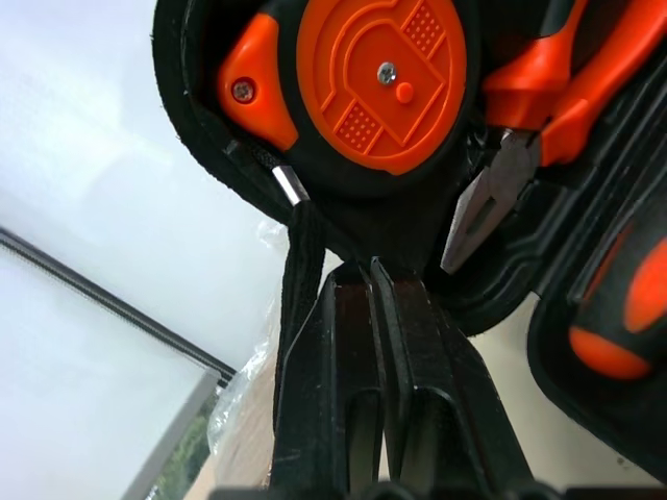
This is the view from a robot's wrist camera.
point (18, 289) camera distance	612 mm.
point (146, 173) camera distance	648 mm.
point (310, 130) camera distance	97 mm.
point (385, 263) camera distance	86 mm.
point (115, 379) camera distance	629 mm.
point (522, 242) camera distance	150 mm.
